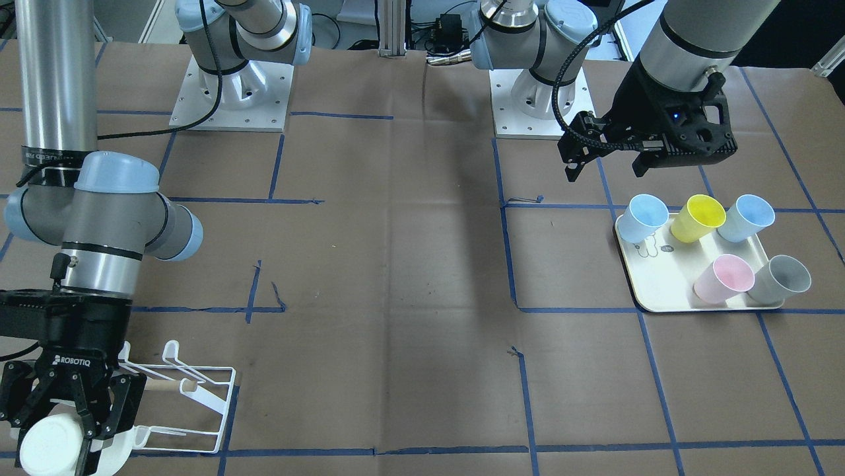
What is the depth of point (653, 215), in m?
0.920
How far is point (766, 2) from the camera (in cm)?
34.8
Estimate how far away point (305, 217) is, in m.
0.947
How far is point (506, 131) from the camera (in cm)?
107.6
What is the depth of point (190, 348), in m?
0.800
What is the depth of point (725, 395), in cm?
80.5
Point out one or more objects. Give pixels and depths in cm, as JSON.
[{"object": "aluminium frame post", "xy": [391, 13], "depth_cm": 109.0}, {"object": "black power adapter", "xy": [448, 26], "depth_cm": 223.5}, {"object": "grey plastic cup", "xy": [781, 277], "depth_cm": 87.9}]
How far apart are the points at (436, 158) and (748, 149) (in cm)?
74.8
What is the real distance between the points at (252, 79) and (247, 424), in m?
0.738
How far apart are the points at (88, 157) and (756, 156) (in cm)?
129.6
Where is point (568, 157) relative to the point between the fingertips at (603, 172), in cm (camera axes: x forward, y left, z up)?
-6.2, 6.5, 0.9
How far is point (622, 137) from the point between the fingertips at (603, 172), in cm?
9.1
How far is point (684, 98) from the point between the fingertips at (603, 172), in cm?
17.2
